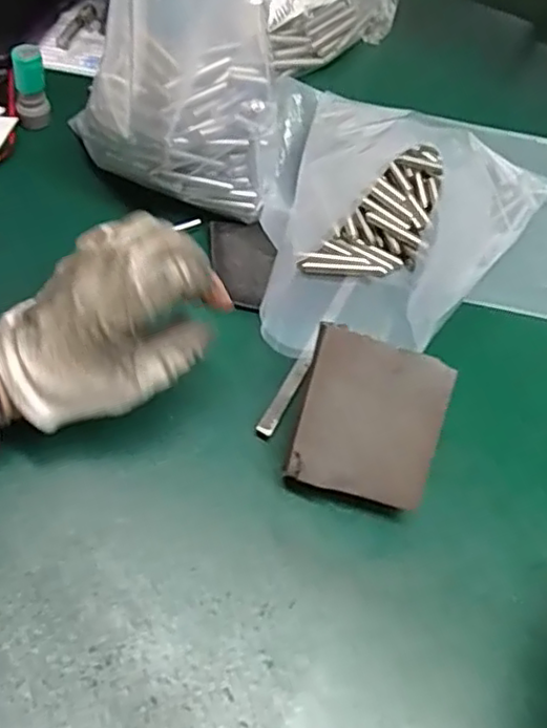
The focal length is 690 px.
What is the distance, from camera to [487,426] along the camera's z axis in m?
0.420

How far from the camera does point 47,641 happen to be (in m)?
0.320

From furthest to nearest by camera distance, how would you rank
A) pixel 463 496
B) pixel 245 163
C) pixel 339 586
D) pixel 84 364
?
pixel 245 163
pixel 463 496
pixel 339 586
pixel 84 364

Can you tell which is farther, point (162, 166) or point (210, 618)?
point (162, 166)

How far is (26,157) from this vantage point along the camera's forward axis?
1.605ft

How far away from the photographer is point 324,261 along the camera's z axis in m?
0.456

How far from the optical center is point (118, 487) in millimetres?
365

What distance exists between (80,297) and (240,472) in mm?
132

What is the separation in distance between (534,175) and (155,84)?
31.2cm

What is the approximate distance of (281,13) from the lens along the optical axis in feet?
1.811

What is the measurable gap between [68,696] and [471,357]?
28.9cm

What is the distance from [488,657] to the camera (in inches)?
13.94

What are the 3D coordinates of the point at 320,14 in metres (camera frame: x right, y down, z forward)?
(0.041, -0.309, 0.585)

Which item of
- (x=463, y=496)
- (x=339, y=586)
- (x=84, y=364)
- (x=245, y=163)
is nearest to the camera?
(x=84, y=364)

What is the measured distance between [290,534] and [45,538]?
0.124 metres

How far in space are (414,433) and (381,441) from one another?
17 millimetres

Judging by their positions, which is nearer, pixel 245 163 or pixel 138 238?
pixel 138 238

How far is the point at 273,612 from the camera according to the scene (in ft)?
1.135

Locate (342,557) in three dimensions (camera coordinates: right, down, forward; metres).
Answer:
(0.033, 0.096, 0.368)

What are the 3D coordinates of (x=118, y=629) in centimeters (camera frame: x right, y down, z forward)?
(-7.4, 12.2, 33.0)

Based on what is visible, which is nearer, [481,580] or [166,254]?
[166,254]

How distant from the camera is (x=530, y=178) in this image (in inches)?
21.57

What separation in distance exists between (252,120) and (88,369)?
0.199 metres
